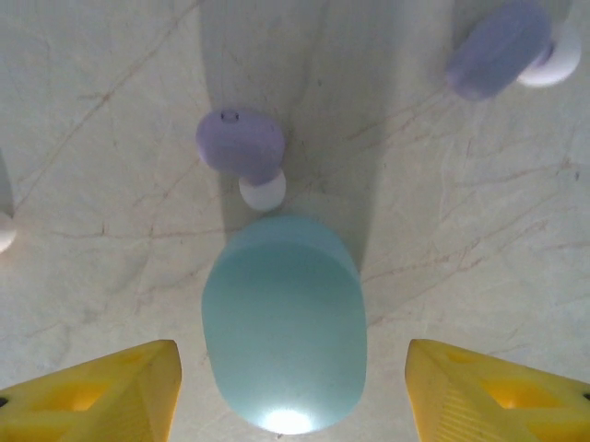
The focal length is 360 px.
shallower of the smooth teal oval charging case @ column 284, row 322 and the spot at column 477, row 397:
the spot at column 477, row 397
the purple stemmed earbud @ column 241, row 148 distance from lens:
8.3 cm
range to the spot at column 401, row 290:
11.0 cm
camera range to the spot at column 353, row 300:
8.3 cm
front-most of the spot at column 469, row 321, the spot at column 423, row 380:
the spot at column 423, row 380
